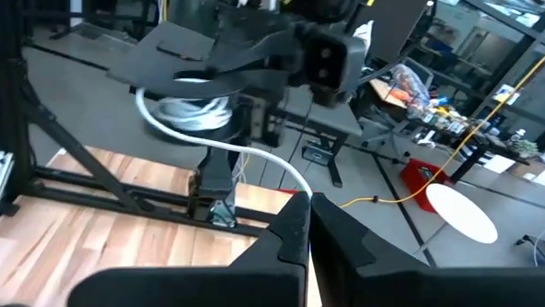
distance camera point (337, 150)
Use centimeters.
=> 271.2 centimeters
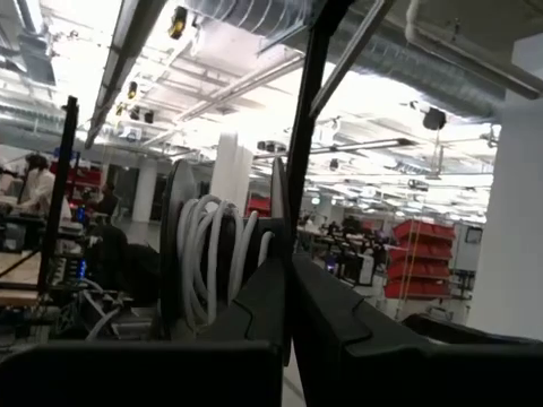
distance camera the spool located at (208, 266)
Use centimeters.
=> 11.0 centimeters
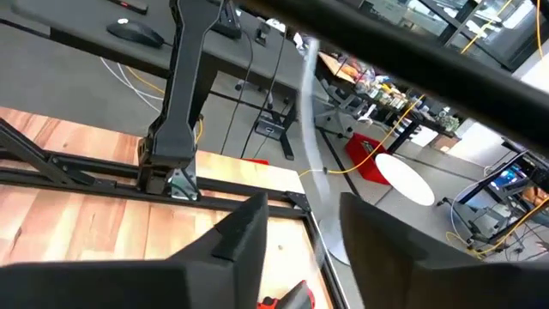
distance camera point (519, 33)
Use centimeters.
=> 386.0 centimeters
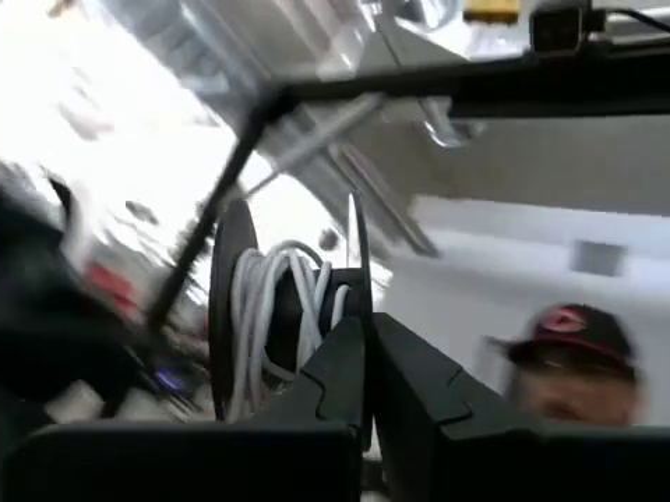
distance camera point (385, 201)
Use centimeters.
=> 336.0 centimeters
